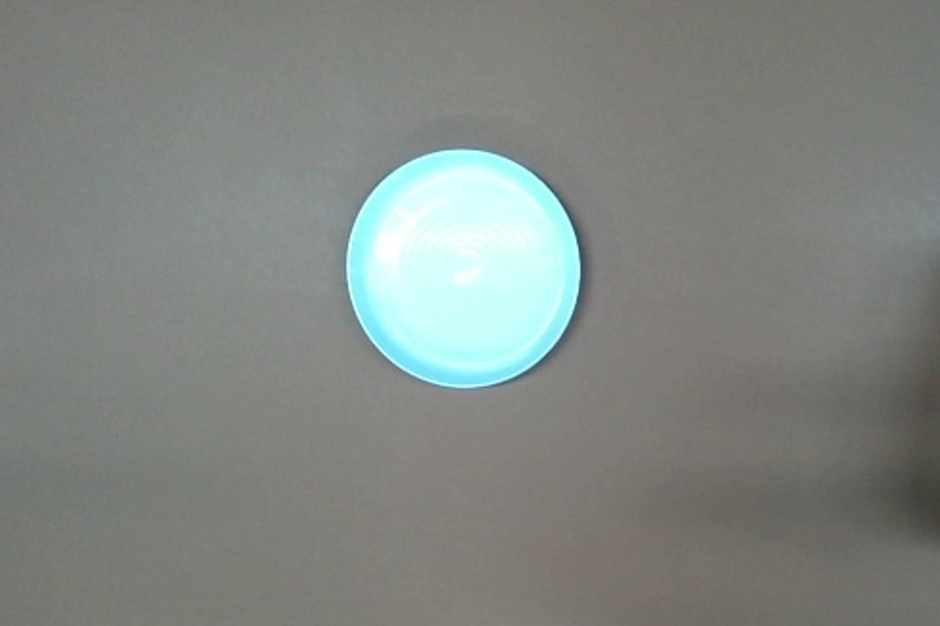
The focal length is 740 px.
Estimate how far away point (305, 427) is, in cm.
62.3
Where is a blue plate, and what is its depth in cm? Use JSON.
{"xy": [465, 271], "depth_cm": 59.0}
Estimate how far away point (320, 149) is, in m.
0.587
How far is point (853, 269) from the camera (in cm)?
58.6
